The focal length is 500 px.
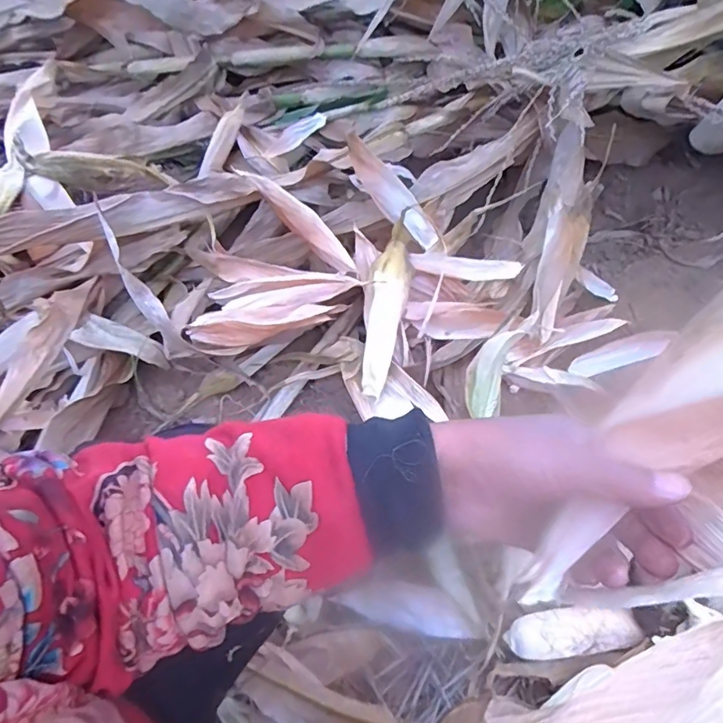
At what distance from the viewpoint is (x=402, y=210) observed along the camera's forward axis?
0.705 meters

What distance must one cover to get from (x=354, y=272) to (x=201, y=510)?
0.515 metres

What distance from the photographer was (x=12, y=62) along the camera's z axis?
99.7 cm

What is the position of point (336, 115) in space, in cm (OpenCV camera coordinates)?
(-4.6, -44.9, 92.1)

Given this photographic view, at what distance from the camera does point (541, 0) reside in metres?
0.806

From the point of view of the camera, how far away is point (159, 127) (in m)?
0.874

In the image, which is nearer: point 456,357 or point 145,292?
point 145,292

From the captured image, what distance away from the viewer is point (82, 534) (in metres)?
0.228

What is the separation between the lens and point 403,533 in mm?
281

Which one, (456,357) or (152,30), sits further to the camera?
(152,30)

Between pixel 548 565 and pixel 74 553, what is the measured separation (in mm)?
232

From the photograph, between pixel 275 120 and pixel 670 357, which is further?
pixel 275 120

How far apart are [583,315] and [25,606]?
2.414 ft

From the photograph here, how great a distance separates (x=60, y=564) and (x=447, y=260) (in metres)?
0.585

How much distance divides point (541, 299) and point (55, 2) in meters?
1.019

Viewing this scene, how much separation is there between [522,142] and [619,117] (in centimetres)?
26.4

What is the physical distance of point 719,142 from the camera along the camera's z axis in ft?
2.244

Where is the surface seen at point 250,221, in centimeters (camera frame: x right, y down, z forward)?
(-18.9, -23.9, 86.2)

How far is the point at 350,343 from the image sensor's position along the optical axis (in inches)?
27.36

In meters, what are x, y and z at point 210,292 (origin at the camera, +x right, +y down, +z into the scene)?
(-0.220, -0.100, 0.731)

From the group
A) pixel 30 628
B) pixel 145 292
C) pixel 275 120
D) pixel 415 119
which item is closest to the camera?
pixel 30 628

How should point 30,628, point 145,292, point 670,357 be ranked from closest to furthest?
point 30,628 < point 670,357 < point 145,292

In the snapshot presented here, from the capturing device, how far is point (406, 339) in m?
0.733
